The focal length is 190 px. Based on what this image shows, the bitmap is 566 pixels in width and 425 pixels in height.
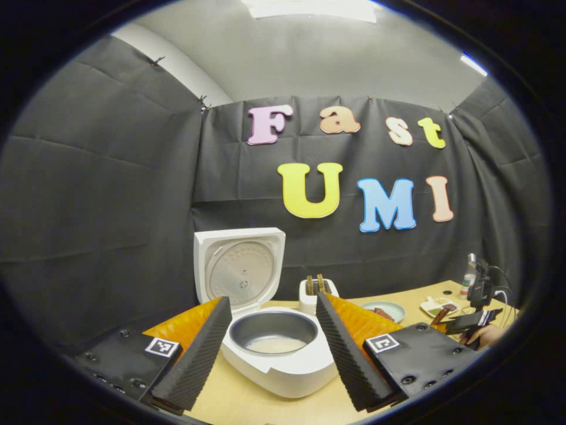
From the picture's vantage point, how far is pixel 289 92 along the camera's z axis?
246.1cm

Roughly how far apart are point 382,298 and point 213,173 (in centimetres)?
124.7

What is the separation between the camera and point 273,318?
0.485 m

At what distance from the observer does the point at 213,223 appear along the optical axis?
1031 mm

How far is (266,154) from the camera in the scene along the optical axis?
1069mm

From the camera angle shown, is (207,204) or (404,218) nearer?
(404,218)

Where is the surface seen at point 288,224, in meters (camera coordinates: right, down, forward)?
(0.030, 0.073, 0.996)

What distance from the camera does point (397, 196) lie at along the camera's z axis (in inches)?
36.21

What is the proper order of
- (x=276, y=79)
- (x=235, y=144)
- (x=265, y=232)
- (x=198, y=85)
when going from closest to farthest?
(x=265, y=232), (x=235, y=144), (x=198, y=85), (x=276, y=79)

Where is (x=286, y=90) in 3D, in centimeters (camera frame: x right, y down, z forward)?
(9.6, -219.9, 239.2)

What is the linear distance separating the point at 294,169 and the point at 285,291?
2.560 feet

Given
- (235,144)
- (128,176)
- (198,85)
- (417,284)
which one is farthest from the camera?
(198,85)

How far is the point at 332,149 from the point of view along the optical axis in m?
1.018

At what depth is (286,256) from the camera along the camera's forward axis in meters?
0.981

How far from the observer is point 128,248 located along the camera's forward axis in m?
0.576

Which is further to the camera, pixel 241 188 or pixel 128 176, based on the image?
pixel 241 188

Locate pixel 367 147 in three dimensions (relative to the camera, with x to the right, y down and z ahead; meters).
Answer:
(0.508, -0.435, 0.981)

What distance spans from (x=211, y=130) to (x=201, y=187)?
19.23 inches

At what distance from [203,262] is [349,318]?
35.1 centimetres

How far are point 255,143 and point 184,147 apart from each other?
0.452m

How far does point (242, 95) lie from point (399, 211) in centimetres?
308.1

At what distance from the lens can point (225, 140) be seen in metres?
1.120

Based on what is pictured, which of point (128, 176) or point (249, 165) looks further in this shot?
point (249, 165)
